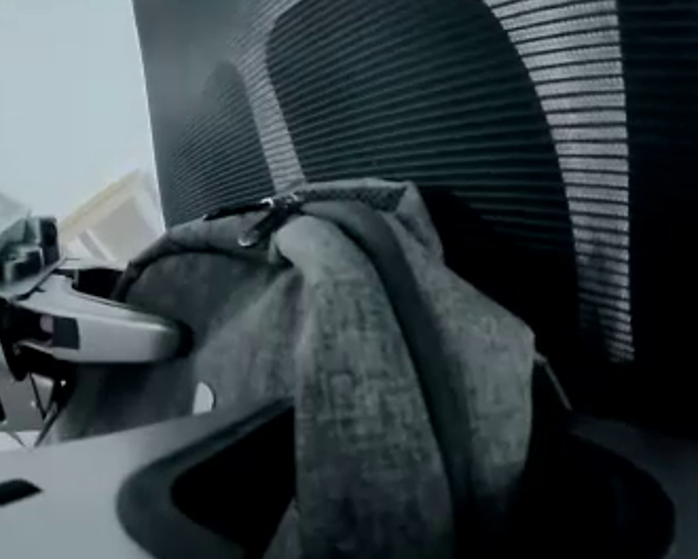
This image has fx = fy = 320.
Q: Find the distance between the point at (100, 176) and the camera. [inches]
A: ~43.9 inches.
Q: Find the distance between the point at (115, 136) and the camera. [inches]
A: ~37.3 inches.
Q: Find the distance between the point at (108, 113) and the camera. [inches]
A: ~34.9 inches.
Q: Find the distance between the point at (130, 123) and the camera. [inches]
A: ~34.8 inches.
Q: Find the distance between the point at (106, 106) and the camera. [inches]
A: ~34.3 inches.
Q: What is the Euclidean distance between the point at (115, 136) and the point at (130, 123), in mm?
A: ~125 millimeters.
